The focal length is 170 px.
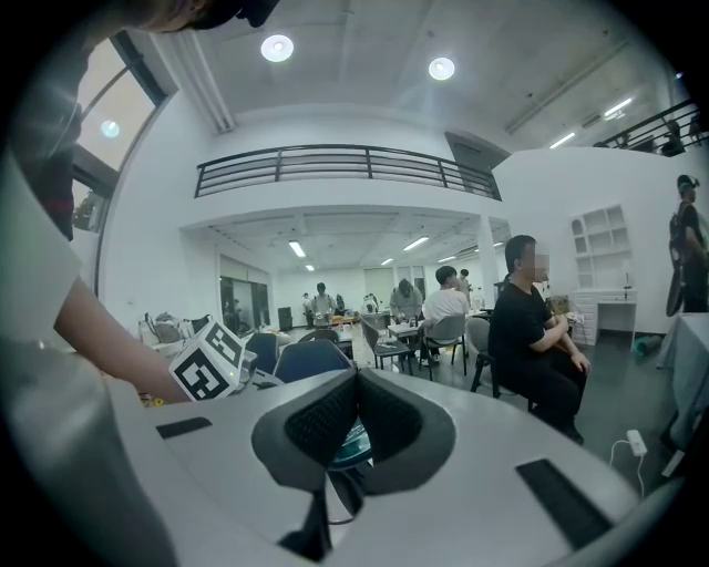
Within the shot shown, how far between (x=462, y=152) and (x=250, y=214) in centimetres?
711.5

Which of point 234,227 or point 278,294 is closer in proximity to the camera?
point 234,227

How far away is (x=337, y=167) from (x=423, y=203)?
5.425 feet

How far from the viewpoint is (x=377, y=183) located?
2.494 metres

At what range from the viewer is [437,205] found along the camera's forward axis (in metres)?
2.677

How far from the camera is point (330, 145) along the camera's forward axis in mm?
2567

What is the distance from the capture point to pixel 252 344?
1343mm

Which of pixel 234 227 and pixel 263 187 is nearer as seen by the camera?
pixel 263 187

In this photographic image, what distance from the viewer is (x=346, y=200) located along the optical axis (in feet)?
7.884

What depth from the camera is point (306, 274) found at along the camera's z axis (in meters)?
5.859

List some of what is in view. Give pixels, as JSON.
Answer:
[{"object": "teal lid", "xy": [352, 444]}]

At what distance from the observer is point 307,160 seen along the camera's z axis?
2.531 m

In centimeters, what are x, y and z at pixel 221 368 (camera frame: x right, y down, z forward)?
(-14.2, 8.7, 13.6)

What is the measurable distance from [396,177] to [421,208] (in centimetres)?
80.4

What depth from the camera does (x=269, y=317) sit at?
5717 millimetres

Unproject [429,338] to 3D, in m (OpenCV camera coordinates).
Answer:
(0.852, 0.624, 1.821)

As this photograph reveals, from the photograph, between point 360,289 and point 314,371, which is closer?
point 314,371

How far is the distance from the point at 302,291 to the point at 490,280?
5.491 m
